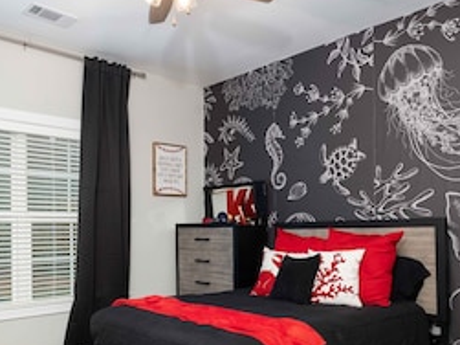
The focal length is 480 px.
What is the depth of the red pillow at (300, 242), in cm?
367.8
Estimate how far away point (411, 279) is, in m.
3.17
